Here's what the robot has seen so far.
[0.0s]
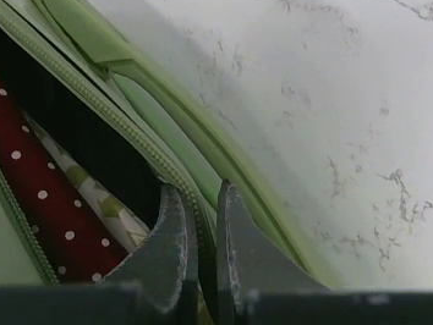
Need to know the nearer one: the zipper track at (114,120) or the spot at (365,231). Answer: the zipper track at (114,120)
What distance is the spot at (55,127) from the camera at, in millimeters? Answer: 155 millimeters
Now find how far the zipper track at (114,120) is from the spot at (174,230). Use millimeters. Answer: 41 millimeters
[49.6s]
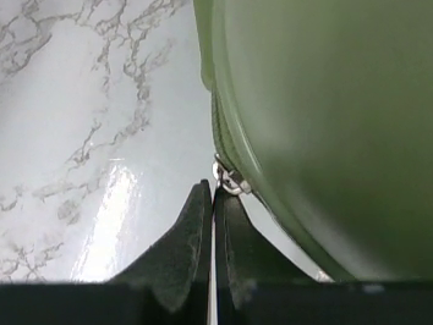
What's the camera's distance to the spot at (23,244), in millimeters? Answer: 262 millimeters
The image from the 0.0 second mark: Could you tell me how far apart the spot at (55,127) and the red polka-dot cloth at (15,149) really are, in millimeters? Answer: 19 millimeters
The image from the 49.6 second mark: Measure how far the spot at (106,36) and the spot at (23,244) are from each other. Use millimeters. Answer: 123 millimeters
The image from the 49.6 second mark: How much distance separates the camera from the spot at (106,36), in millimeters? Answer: 269 millimeters
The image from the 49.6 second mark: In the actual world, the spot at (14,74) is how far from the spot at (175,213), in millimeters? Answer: 123 millimeters
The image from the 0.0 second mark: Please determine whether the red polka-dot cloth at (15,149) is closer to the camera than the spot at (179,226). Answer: no
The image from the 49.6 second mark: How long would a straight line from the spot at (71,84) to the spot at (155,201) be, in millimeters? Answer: 82 millimeters
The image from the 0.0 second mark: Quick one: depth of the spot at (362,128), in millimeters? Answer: 223 millimeters
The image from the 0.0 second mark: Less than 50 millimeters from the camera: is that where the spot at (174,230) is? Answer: no
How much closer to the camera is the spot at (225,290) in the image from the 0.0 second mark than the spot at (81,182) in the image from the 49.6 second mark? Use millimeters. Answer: 188 millimeters
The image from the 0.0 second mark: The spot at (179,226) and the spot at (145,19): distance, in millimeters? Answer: 186 millimeters
